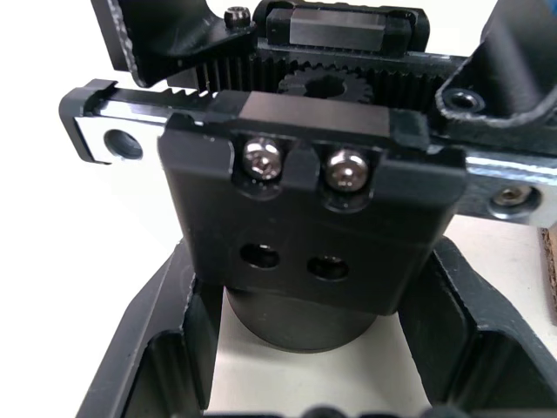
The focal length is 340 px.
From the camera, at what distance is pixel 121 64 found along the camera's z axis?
6.7 cm

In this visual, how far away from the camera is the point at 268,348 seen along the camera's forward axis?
9.6 centimetres

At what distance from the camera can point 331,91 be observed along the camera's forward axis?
0.06 m

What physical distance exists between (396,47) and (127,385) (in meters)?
0.08

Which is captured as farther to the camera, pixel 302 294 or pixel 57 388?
pixel 57 388

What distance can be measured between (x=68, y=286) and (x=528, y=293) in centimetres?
14.2

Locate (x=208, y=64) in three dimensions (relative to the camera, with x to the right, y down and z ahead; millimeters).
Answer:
(-15, -31, 74)

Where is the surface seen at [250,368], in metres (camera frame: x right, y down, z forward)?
(-0.008, 0.044, 0.092)

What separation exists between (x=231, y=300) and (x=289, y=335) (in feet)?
0.06

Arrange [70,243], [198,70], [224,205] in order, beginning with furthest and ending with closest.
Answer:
1. [70,243]
2. [198,70]
3. [224,205]

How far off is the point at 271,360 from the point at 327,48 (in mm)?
79

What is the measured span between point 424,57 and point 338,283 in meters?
0.05

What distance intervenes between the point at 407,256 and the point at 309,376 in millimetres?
55

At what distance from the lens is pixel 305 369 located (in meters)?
0.09

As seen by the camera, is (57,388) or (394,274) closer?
(394,274)

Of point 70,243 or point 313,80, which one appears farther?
point 70,243

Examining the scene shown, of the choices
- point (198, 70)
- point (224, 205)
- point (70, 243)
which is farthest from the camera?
point (70, 243)

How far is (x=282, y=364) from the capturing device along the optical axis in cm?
9.3

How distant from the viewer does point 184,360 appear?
6.1 centimetres

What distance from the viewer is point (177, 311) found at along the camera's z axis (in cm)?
6.1

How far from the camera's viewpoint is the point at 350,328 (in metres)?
0.08

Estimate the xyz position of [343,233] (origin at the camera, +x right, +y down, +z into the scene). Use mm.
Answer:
(10, 4, 51)

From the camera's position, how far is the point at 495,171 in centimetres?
5.2
